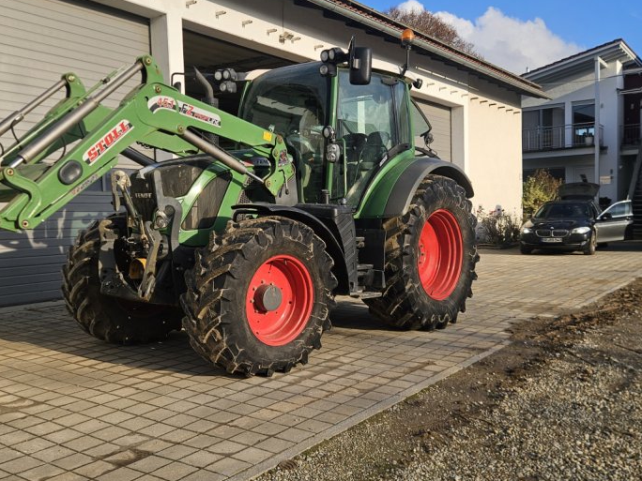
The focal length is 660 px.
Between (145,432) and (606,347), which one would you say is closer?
(145,432)

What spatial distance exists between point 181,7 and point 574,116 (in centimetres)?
2709

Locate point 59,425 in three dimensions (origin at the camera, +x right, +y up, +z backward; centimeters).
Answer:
(-166, -118, -418)

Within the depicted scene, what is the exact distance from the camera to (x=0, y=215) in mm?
4309

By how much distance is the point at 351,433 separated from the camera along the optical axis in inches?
156

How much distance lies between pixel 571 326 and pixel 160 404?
4.54 m

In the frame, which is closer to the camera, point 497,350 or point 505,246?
point 497,350

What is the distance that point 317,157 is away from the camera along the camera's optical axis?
6.28 metres

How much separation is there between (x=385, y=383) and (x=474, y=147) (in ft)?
52.4

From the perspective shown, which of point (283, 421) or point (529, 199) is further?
point (529, 199)

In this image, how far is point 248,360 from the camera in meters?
4.86

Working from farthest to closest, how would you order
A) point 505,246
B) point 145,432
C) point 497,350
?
1. point 505,246
2. point 497,350
3. point 145,432

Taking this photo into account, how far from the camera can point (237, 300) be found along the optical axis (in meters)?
4.73

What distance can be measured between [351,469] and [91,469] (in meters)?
1.38

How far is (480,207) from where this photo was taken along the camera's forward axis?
20.3 metres

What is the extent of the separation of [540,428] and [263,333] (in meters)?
2.21

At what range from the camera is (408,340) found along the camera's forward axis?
6.47m

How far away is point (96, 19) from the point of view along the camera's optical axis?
371 inches

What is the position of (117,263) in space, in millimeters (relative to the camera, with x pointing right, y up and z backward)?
(-1705, -189, -5545)

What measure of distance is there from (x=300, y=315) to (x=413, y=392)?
1168 mm

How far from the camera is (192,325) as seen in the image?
185 inches

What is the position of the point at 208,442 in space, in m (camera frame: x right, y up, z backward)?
(-0.65, -1.17, -3.83)

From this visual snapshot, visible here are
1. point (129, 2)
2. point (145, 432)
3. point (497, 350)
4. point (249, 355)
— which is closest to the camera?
point (145, 432)
